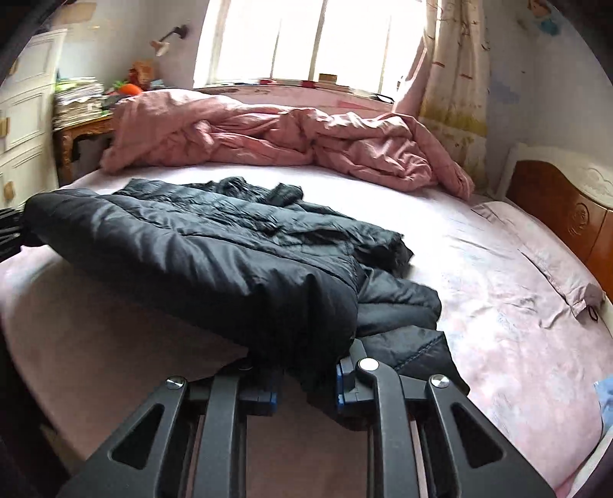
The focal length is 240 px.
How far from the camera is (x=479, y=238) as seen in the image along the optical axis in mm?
531

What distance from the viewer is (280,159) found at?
0.733m

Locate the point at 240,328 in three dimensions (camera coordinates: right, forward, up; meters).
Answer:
(-0.023, 0.077, -0.025)

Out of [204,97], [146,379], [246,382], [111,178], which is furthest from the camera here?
[204,97]

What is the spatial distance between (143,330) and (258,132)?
761mm

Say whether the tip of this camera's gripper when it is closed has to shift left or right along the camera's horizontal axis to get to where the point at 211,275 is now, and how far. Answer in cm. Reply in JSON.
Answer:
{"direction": "left", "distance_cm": 3.3}

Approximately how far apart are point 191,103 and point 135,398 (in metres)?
0.788

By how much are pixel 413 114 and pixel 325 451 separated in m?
1.362

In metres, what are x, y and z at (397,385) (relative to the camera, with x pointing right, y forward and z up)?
(0.030, 0.064, -0.041)

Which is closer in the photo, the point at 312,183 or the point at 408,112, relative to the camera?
the point at 312,183

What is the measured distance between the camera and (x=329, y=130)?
2.432ft

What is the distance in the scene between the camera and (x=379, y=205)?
0.579 meters

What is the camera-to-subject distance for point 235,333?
0.078 metres

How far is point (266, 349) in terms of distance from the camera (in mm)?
80

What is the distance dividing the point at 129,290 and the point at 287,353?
0.221ft

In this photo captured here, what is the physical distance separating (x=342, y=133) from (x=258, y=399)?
0.860 meters

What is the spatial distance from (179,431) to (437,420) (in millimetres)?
73

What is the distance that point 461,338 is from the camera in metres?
0.232

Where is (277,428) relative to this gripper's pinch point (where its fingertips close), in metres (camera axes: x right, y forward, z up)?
(-0.022, 0.011, -0.089)

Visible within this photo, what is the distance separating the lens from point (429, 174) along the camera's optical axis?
73.7cm

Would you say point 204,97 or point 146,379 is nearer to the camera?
point 146,379

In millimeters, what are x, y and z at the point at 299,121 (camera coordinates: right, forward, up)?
(-26, 726, 480)

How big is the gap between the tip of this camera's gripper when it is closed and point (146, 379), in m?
0.151

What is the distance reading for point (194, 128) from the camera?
1.993 ft

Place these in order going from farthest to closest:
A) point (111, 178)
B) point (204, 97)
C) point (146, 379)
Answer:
point (204, 97), point (111, 178), point (146, 379)

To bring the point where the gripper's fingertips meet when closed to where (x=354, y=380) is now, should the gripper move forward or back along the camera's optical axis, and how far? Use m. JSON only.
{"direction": "back", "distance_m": 0.057}

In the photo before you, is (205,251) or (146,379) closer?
(205,251)
